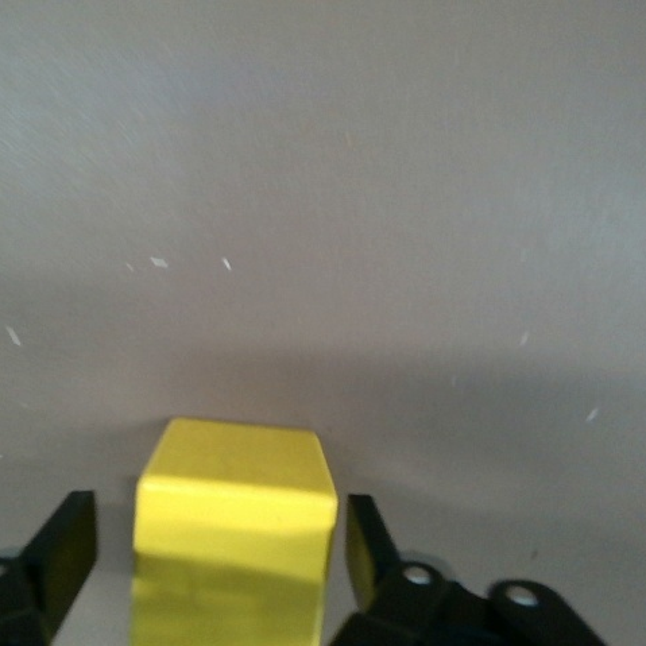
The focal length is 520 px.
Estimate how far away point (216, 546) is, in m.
0.13
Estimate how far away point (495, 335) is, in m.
0.17
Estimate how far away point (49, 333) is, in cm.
17.0
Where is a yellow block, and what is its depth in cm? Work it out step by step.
Pixel: (236, 499)
Edges: (135, 532), (331, 537)
Size in pixels = √((331 − 135)² + (537 − 532)²) = 196 px
Actual size ≈ 4.9 cm
Distance = focal length × actual size ÷ size in pixels = 520 × 4.9 ÷ 196 = 13.0 cm
